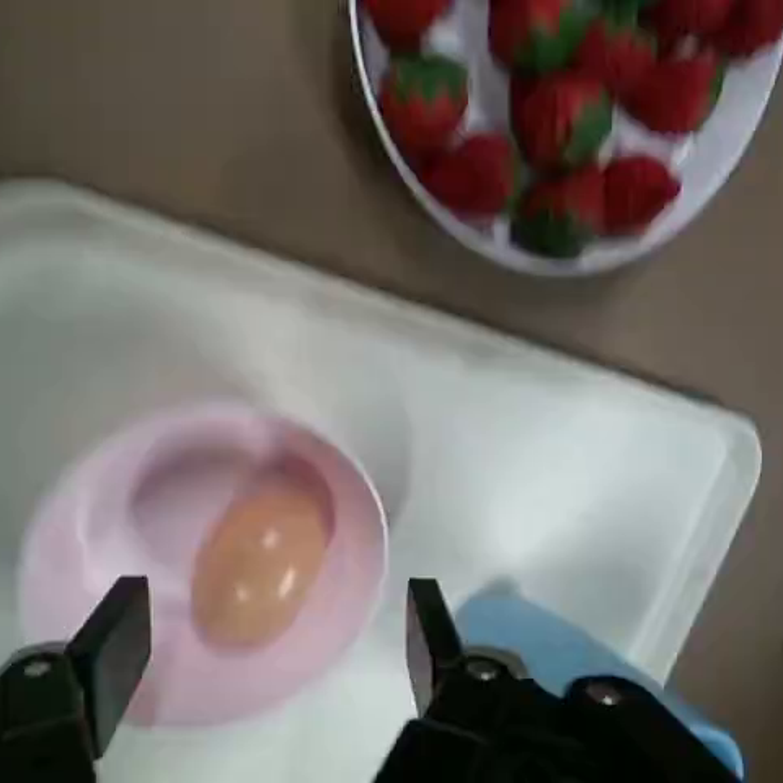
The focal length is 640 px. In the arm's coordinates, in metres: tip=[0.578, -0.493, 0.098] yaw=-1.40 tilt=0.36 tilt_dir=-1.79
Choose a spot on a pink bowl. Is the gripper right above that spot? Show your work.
Pink bowl: pixel (82, 506)
Going straight down, the gripper lands at: (227, 497)
Error right in the image: about -0.047 m
Error up in the image: about 0.005 m
Image right, in the arm's axes = (cos(yaw), sin(yaw)) = (cos(-1.40), sin(-1.40)) = (0.170, -0.985)
Image up, in the arm's axes = (-sin(yaw), cos(yaw)) = (0.985, 0.170)
Move = error right * image right + error up * image up = -0.047 * (0.170, -0.985) + 0.005 * (0.985, 0.170) = (-0.003, 0.047) m
New position = tip + move = (0.578, -0.493) + (-0.003, 0.047) = (0.575, -0.446) m
Distance to move = sqrt((-0.003)^2 + 0.047^2) = 0.047 m
Lined up (within 0.02 m)? 0.047 >= 0.02, so no
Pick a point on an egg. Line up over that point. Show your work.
Egg: pixel (258, 565)
Going straight down, the gripper lands at: (227, 497)
Error right in the image: about 0.006 m
Error up in the image: about -0.017 m
Image right, in the arm's axes = (cos(yaw), sin(yaw)) = (cos(-1.40), sin(-1.40)) = (0.170, -0.985)
Image up, in the arm's axes = (-sin(yaw), cos(yaw)) = (0.985, 0.170)
Move = error right * image right + error up * image up = 0.006 * (0.170, -0.985) + (-0.017) * (0.985, 0.170) = (-0.016, -0.009) m
New position = tip + move = (0.578, -0.493) + (-0.016, -0.009) = (0.562, -0.502) m
Distance to move = sqrt((-0.016)^2 + (-0.009)^2) = 0.018 m
Lined up already (within 0.02 m)? 0.018 < 0.02, so yes
